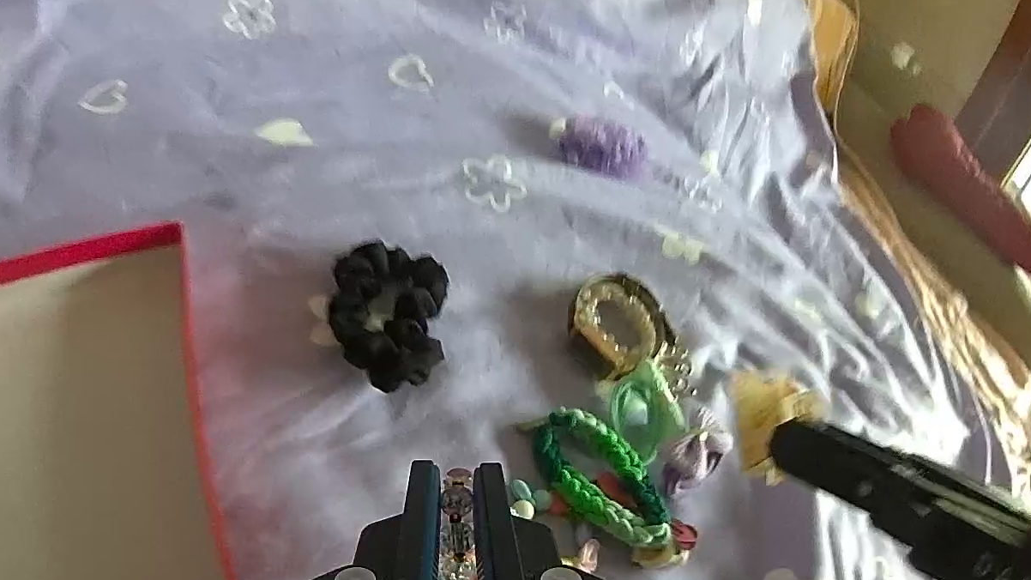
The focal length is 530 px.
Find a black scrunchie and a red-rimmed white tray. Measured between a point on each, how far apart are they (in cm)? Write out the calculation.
Black scrunchie: pixel (399, 354), depth ≈ 22.3 cm
Red-rimmed white tray: pixel (22, 513), depth ≈ 15.7 cm
Gap across the image ≈ 16.9 cm
Depth gap = 22.3 - 15.7 = 6.6 cm
Straight-line distance = sqrt(gap across the image^2 + depth gap^2) = sqrt(16.9^2 + 6.6^2) = 18.1 cm
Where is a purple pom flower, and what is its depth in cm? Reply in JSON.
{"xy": [594, 145], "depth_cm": 38.5}
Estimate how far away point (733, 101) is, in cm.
55.6
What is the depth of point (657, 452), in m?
0.234
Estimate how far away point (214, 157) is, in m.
0.290
